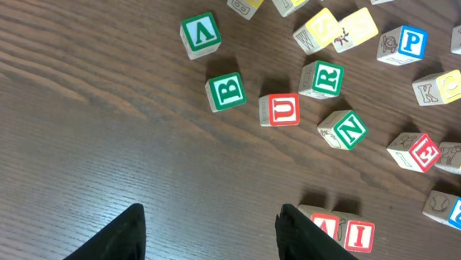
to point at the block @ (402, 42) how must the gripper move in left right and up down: right 19.9 centimeters, then up 2.8 centimeters
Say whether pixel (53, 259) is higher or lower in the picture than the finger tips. lower
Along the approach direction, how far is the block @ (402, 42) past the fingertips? 21.2 centimeters
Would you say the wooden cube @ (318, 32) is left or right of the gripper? right
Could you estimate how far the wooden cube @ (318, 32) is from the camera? 26.0 centimeters
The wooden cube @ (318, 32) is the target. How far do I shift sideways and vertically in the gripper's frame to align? right 10.6 centimeters, then up 3.8 centimeters
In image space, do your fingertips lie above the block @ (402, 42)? no
